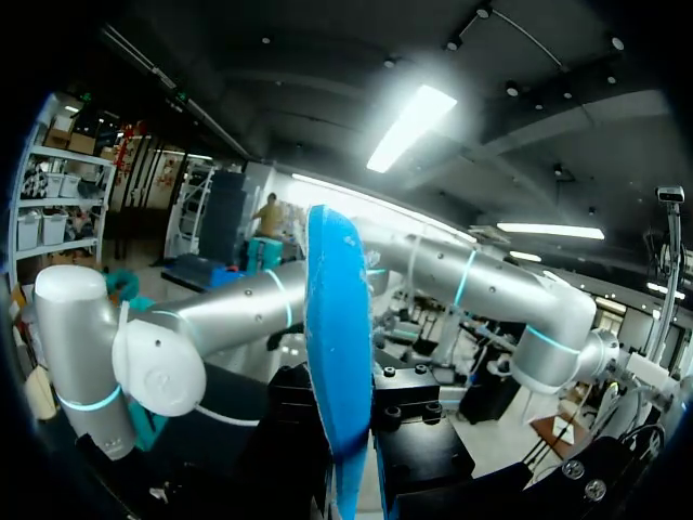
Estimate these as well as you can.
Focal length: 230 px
### What's the front-to-back distance from the spot at 235,387 to the spot at 514,193, relative to the camera? (Unit: m)
2.22

### Let me check the distance from the spot at 235,387 to the spot at 292,103. (Unit: m)
3.45

### Check whether the distance from the camera to the spot at 292,103 exceeds 1.1 m. (yes/no)
Yes

### Can you tell how far the spot at 262,394 is from the camera? (Unit: m)
0.59

### distance from camera to the spot at 491,107? (Unit: m)
1.53

### Let me know the depth of the spot at 298,187. (Unit: m)
4.45

### From where this photo was taken, how far away is the spot at 489,231? (Unit: m)
4.18

